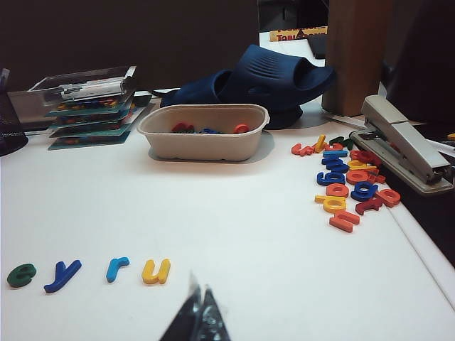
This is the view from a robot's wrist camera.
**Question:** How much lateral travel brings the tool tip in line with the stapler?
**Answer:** 0.197 m right, more or less.

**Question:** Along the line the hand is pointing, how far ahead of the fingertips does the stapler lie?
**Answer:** Around 0.305 m forward.

